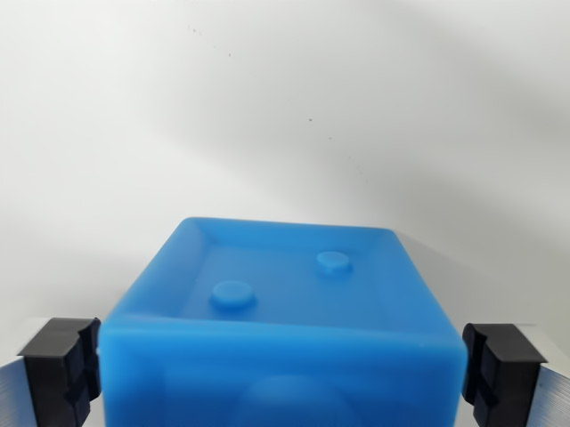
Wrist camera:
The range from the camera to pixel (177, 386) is 3 in.
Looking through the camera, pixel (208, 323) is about 3 in away.
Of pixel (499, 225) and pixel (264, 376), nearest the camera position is pixel (264, 376).
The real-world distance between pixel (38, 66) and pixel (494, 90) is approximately 4 in.
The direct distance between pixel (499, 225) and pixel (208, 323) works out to 3 in.
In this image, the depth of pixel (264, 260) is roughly 4 in.
